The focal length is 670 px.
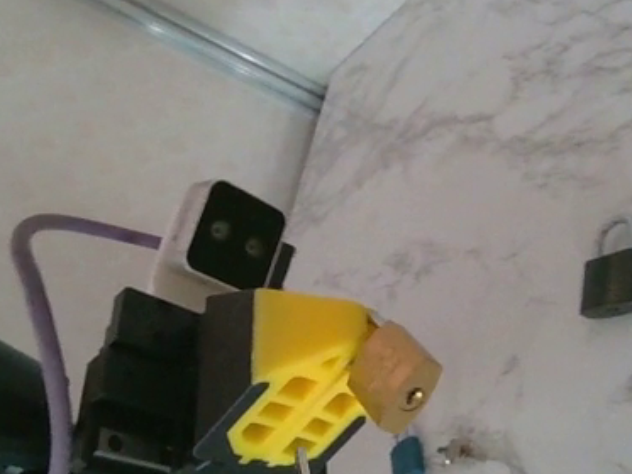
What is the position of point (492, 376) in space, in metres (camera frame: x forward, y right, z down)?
(0.376, 0.101, 0.080)

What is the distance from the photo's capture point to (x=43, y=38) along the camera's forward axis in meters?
0.831

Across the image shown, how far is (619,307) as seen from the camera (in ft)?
0.988

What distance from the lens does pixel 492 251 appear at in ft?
1.391

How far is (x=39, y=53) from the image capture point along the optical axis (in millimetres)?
827

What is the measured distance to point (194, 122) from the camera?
899 millimetres

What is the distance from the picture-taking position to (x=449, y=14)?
628 mm

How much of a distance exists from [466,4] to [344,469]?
1.363 feet

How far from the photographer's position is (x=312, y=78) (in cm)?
95.3

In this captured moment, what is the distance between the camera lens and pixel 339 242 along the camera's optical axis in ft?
2.176

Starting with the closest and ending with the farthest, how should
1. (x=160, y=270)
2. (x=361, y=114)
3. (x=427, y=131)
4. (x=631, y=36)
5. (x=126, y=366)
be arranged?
(x=126, y=366), (x=160, y=270), (x=631, y=36), (x=427, y=131), (x=361, y=114)

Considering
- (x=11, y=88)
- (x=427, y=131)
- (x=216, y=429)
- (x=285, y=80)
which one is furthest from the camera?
(x=285, y=80)

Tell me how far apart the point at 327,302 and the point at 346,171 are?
51.9 centimetres

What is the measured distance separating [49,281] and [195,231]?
56.5 cm

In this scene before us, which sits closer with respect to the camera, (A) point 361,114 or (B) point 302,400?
(B) point 302,400

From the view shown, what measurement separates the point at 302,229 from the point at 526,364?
1.486ft

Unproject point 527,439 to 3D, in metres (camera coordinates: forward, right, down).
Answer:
(0.333, 0.108, 0.103)

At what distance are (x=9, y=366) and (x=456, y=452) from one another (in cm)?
24.1

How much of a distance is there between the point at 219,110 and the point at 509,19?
0.486m

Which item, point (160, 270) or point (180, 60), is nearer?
point (160, 270)

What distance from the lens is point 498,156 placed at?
45.9 centimetres

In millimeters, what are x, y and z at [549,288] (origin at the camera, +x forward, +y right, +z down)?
(361, 128, 28)
